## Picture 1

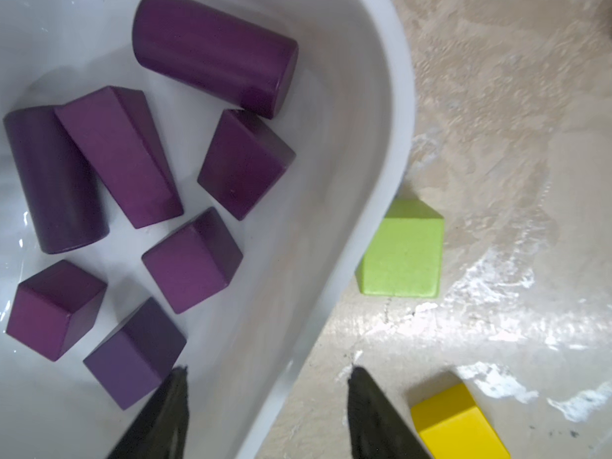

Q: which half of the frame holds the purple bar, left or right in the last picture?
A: left
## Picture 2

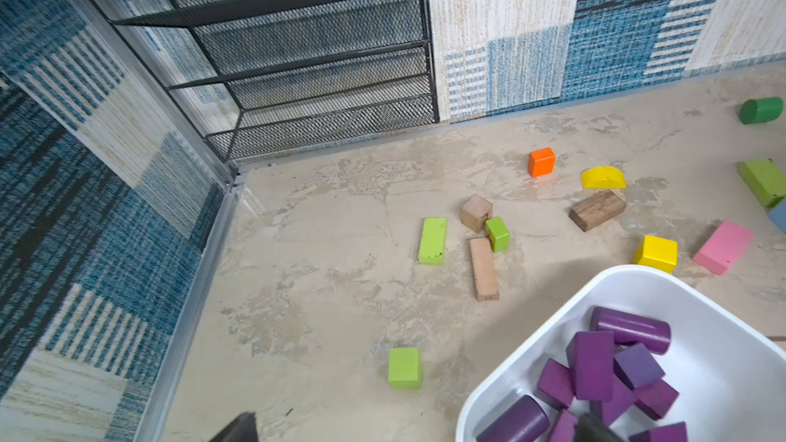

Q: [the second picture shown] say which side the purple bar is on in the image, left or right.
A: right
